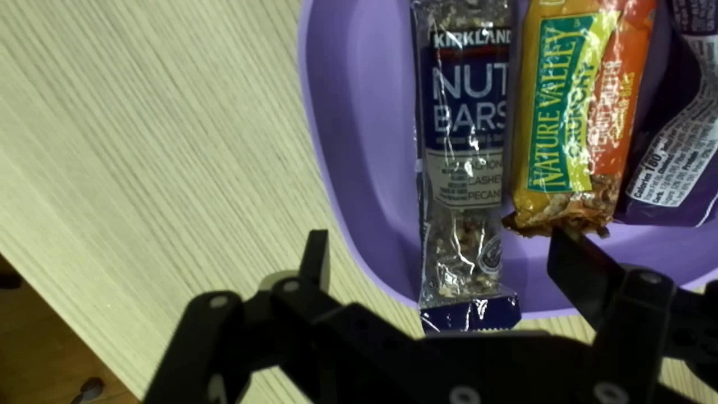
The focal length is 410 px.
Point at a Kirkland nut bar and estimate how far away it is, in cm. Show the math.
Position in the image: (463, 129)
Opposite edges: (416, 166), (504, 164)
Size in pixels = sqrt((504 - 416)**2 + (166 - 164)**2) = 88 px
Actual size ~ 3.7 cm
Distance from the camera = focal length * actual size / size in pixels = 410 * 3.7 / 88 = 17.2 cm
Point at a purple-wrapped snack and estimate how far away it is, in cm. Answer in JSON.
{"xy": [673, 168], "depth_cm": 15.6}
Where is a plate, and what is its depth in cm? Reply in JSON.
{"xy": [370, 146], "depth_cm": 19.5}
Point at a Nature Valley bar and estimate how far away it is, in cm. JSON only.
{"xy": [567, 111], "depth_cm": 15.2}
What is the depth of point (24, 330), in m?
1.307
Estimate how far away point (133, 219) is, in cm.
22.6
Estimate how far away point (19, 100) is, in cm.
20.3
